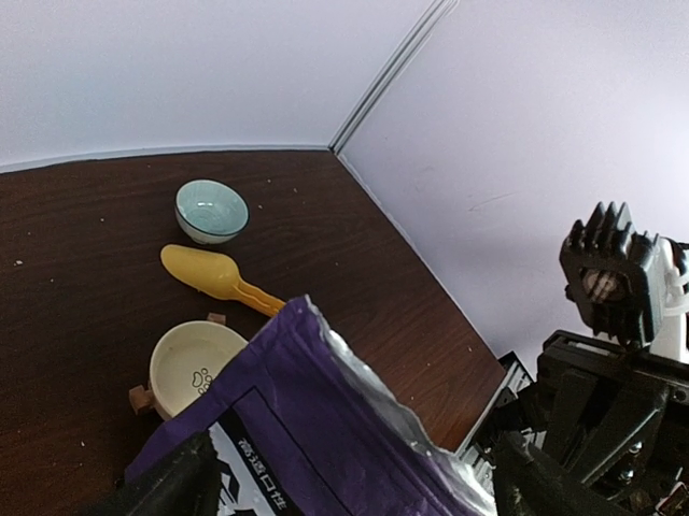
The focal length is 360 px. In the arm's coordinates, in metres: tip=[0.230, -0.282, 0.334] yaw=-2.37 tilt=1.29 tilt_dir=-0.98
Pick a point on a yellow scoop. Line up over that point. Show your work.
Yellow scoop: pixel (207, 271)
Spot straight below the gripper: (301, 478)
Error right in the picture ≈ -0.058 m
Error up in the picture ≈ 0.292 m
Picture right, in the arm's axes = (cos(yaw), sin(yaw)) = (cos(-2.37), sin(-2.37)) = (-0.717, -0.697)
Picture up, in the arm's axes = (-sin(yaw), cos(yaw)) = (0.697, -0.717)
Move = error right × picture right + error up × picture up = -0.058 × (-0.717, -0.697) + 0.292 × (0.697, -0.717) = (0.245, -0.169) m
Target = tip + move = (0.230, -0.282) + (0.245, -0.169) = (0.475, -0.451) m
Distance to move = √(0.245² + (-0.169)²) = 0.298 m
Lined up to begin with (within 0.02 m)? 0.298 ≥ 0.02, so no
